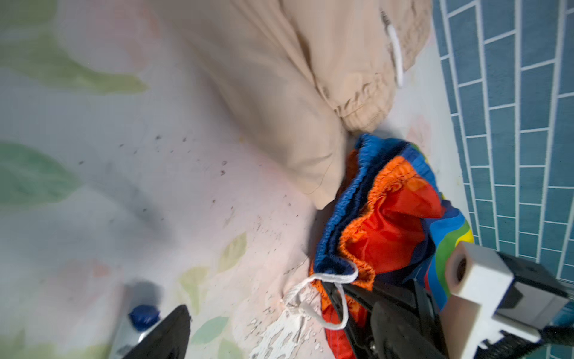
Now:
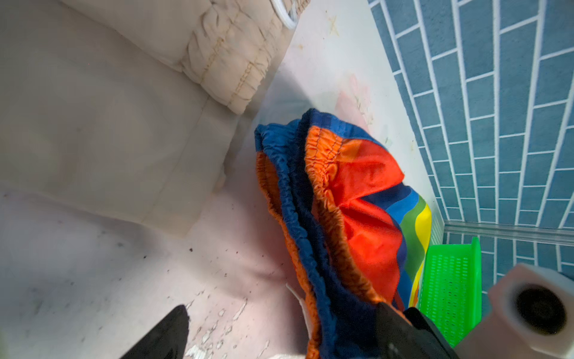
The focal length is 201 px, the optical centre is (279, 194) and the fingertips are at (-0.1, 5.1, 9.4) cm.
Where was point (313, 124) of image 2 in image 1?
[401, 155]
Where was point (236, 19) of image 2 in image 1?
[380, 86]
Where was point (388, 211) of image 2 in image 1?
[431, 225]
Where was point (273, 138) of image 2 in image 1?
[369, 149]
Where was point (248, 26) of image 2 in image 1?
[384, 90]
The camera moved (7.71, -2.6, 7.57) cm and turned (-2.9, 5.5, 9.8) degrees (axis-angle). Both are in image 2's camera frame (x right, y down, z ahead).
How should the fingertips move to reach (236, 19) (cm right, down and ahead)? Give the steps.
Same point in image 1: (380, 86)
Lens distortion: small
With the camera's turn undone = (380, 86) rotated by (2.9, -5.5, -9.8) degrees = (339, 63)
Parallax in x = 339 − 236 = 103 px
Pixels from centre = 339 − 279 = 60 px
Depth = (focal length × move right − pixels from centre × move ahead) / parallax = (201 × 7.71 − 60 × 7.57) / 103 = (1549.71 − 454.2) / 103 = 1095.51 / 103 = 10.6 cm
Right of the camera ≈ -2.3 cm
Down from the camera ≈ -8.6 cm
Offset = (right, down, depth) − fingertips = (-2.3, -8.6, 10.6) − (-0.1, 5.1, 9.4) = (-2.2, -13.7, 1.2) cm
Would closing now pinch that exact spot? no
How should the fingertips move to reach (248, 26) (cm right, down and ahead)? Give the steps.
Same point in image 1: (384, 90)
Lens distortion: small
With the camera's turn undone = (384, 90) rotated by (2.9, -5.5, -9.8) degrees = (344, 67)
Parallax in x = 344 − 248 = 96 px
Pixels from centre = 344 − 279 = 65 px
Depth = (focal length × move right − pixels from centre × move ahead) / parallax = (201 × 7.71 − 65 × 7.57) / 96 = (1549.71 − 492.05) / 96 = 1057.66 / 96 = 11.0 cm
Right of the camera ≈ -1.7 cm
Down from the camera ≈ -8.6 cm
Offset = (right, down, depth) − fingertips = (-1.7, -8.6, 11.0) − (-0.1, 5.1, 9.4) = (-1.6, -13.7, 1.6) cm
Would closing now pinch that exact spot? no
